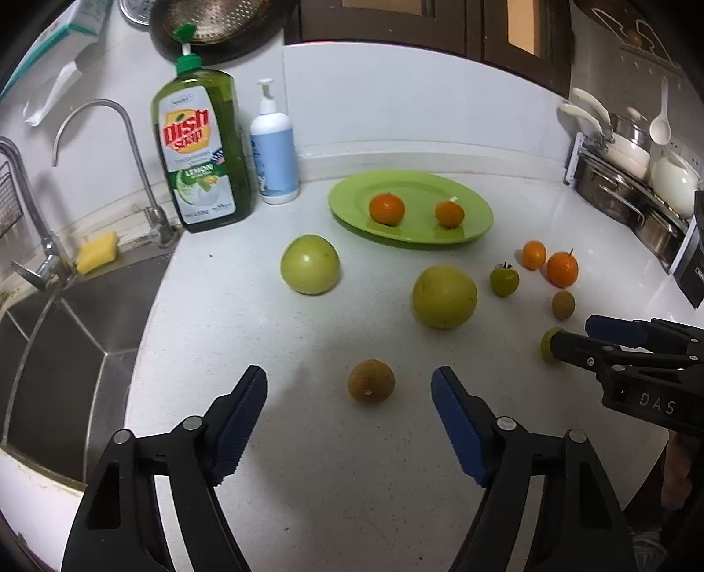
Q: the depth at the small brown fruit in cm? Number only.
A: 15.3
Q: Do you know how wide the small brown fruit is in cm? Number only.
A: 2.9
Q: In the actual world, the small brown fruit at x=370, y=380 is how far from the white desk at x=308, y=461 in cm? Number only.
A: 6.3
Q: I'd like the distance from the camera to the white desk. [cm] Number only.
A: 13.9
